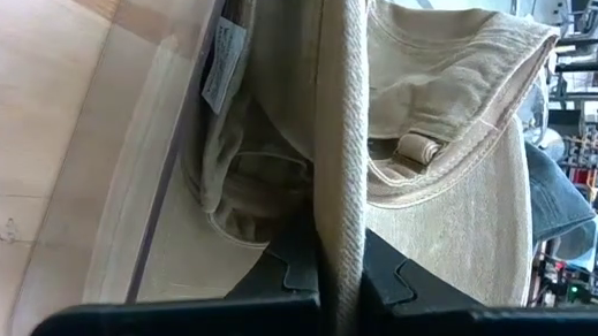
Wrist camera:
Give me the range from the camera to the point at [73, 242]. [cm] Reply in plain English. Close to 14.7 cm.
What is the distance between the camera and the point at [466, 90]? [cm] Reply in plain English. 18.6 cm from the camera.
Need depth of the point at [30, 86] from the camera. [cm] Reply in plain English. Its depth is about 13.0 cm.
